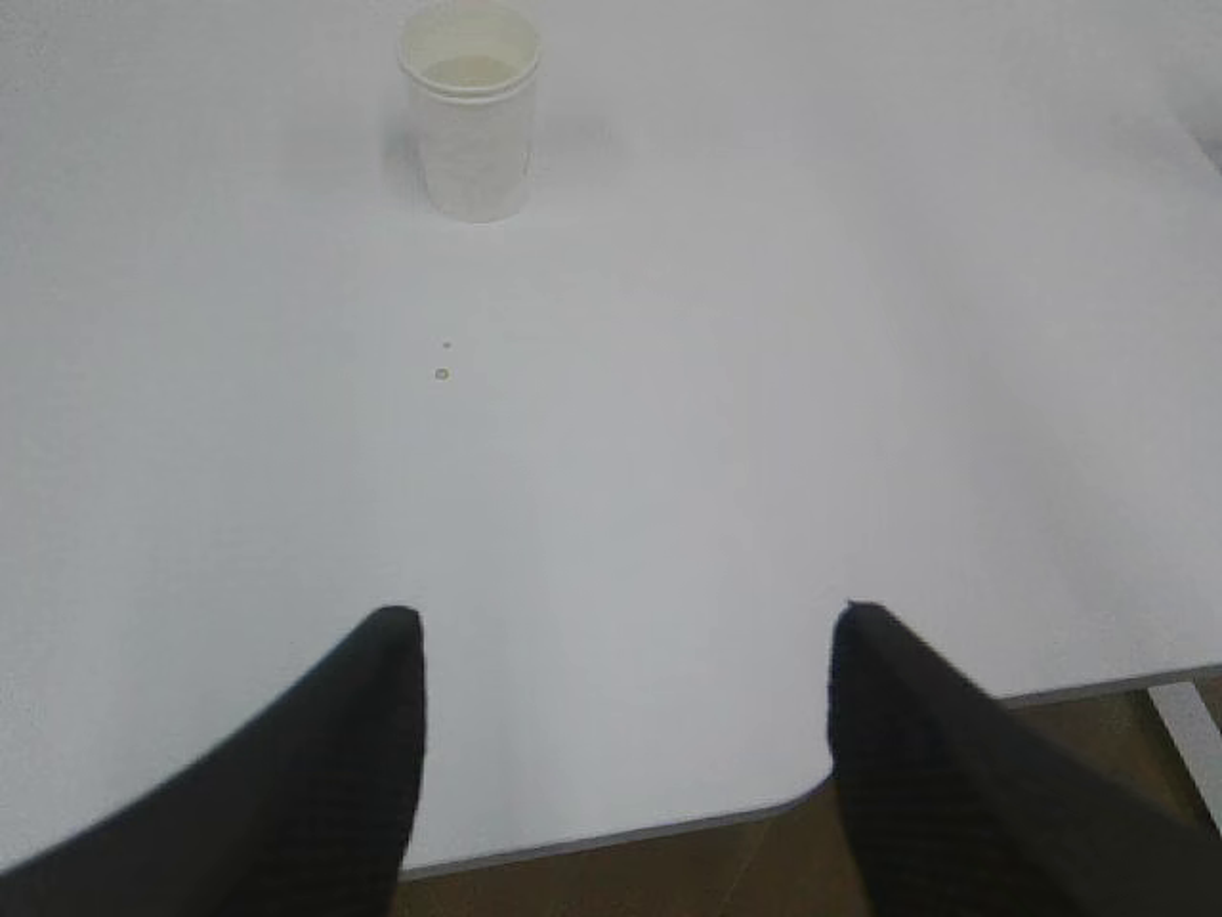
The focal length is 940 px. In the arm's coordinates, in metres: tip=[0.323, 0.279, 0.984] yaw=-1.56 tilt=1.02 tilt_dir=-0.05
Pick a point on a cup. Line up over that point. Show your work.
Cup: at (470, 111)
Going straight down, the gripper lands: below the image
Offset right in the image ≈ -0.054 m
Offset up in the image ≈ 0.331 m
Image right, in the arm's axes = (cos(yaw), sin(yaw)) = (cos(-1.56), sin(-1.56)) = (0.011, -1.000)
Image up, in the arm's axes = (-sin(yaw), cos(yaw)) = (1.000, 0.011)
Move = offset right × image right + offset up × image up = -0.054 × (0.011, -1.000) + 0.331 × (1.000, 0.011) = (0.330, 0.058) m
New position = tip + move = (0.323, 0.279) + (0.330, 0.058) = (0.653, 0.337) m
Distance to move = √(0.330² + 0.058²) = 0.335 m
Lined up to begin with (within 0.02 m)? 0.335 ≥ 0.02, so no
